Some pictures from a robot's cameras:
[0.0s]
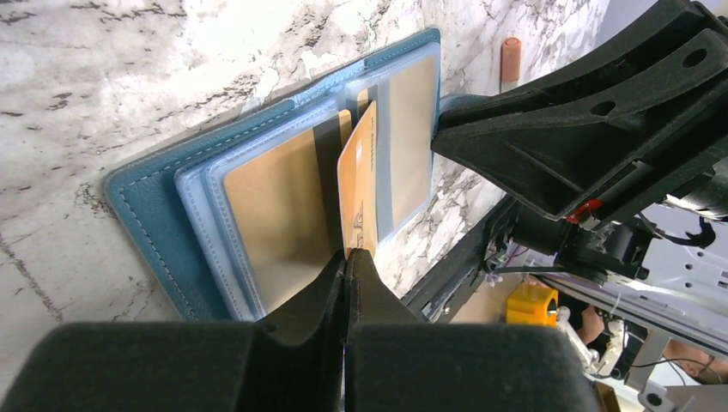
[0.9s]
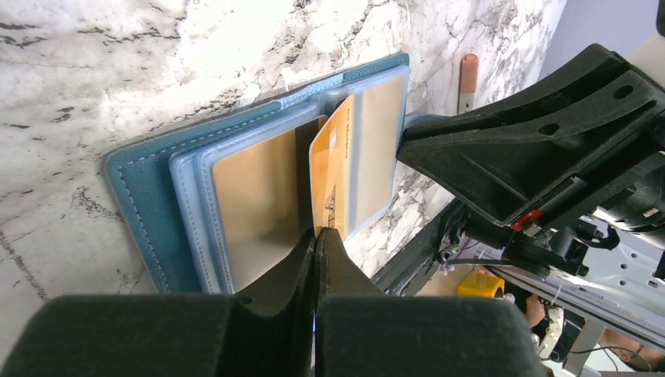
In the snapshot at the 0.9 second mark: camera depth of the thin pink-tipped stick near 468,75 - 270 millimeters
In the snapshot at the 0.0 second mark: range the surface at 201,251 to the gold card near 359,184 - 63 millimeters
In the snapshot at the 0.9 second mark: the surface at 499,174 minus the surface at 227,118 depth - 88 millimeters
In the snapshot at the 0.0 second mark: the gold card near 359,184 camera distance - 147 millimeters
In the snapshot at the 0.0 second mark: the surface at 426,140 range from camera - 197 millimeters
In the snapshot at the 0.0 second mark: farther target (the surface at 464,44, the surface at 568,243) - the surface at 568,243
